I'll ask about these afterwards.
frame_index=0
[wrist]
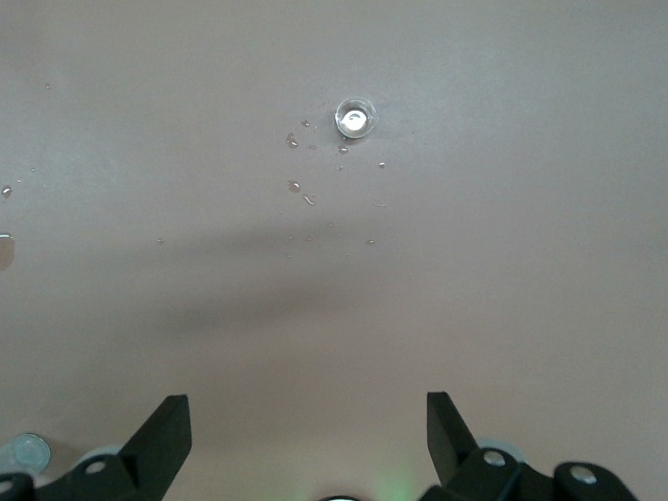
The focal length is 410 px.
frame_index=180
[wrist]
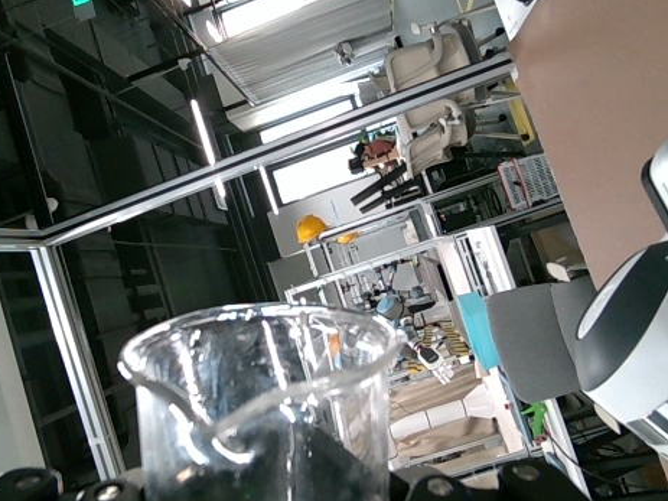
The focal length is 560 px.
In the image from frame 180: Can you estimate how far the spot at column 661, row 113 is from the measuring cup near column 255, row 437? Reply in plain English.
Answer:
The real-world distance between the measuring cup near column 255, row 437 and the spot at column 661, row 113 is approximately 78.2 centimeters.
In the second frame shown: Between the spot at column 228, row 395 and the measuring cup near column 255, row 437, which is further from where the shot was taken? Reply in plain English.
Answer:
Checking the measuring cup near column 255, row 437 against the spot at column 228, row 395, the farther from the camera turns out to be the spot at column 228, row 395.
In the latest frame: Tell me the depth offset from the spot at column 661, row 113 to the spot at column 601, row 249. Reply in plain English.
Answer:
The additional distance from the camera to the spot at column 601, row 249, beyond the spot at column 661, row 113, is 37.8 centimeters.
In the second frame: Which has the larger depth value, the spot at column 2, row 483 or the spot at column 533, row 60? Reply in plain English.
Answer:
Ranking the spot at column 2, row 483 and the spot at column 533, row 60 by depth, the farther comes out as the spot at column 533, row 60.
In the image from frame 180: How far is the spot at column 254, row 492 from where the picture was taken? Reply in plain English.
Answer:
The spot at column 254, row 492 lies at roughly 9.4 centimeters from the camera.
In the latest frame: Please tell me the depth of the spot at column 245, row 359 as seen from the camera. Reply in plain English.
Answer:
The depth of the spot at column 245, row 359 is 13.3 centimeters.
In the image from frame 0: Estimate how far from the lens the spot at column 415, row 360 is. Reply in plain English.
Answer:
The distance from the camera to the spot at column 415, row 360 is 63.5 centimeters.
